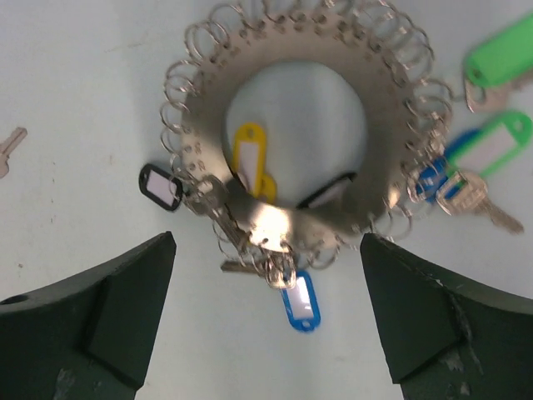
1. Would nudging the green tag seen at column 502, row 58 a little to the right in the camera's view make the gap between the green tag seen at column 502, row 58 and the gripper smaller or larger?
larger
2. Drawing a vertical divider line midway between the green tag seen at column 502, row 58 and the key seen at column 19, row 133, which side of it is the green tag seen at column 502, row 58 on, left or right?
right
3. Where should a robot be, left or right of the key seen at column 19, row 133, to push it away from the side edge of the picture it's nearest?
left
